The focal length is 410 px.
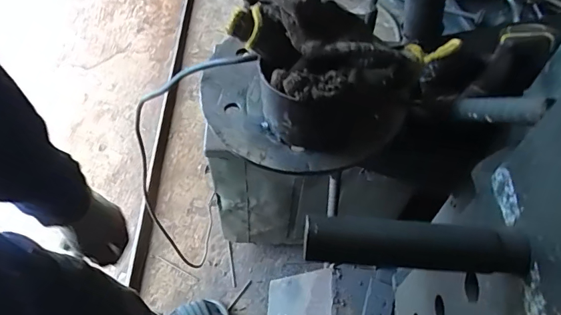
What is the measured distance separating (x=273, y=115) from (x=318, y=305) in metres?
0.672

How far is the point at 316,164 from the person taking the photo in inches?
16.77

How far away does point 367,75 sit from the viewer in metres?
0.382

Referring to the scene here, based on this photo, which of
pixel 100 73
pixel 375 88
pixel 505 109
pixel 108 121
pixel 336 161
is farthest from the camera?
pixel 100 73

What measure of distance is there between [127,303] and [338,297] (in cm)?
46.9

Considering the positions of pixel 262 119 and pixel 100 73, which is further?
pixel 100 73

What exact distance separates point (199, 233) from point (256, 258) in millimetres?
196

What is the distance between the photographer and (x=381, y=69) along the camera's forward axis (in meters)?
0.381

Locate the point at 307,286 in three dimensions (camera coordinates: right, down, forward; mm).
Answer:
(66, 317, 1007)

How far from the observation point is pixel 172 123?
1.555 m

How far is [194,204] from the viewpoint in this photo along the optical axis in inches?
52.75

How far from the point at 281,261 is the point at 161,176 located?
51.2 cm

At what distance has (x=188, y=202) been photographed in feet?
4.394

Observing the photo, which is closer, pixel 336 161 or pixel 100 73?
pixel 336 161

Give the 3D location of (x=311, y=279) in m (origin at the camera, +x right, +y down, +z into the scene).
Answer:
(0.076, 0.301, 1.007)

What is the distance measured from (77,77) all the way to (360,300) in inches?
59.82

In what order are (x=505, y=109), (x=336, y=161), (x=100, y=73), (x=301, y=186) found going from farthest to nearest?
1. (x=100, y=73)
2. (x=301, y=186)
3. (x=336, y=161)
4. (x=505, y=109)

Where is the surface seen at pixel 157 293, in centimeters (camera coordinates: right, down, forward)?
(-35.3, 38.9, 117.6)

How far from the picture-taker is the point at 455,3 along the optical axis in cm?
64.4

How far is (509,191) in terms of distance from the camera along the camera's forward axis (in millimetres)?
322

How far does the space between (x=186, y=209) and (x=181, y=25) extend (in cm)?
93.0

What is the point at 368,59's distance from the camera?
1.244ft
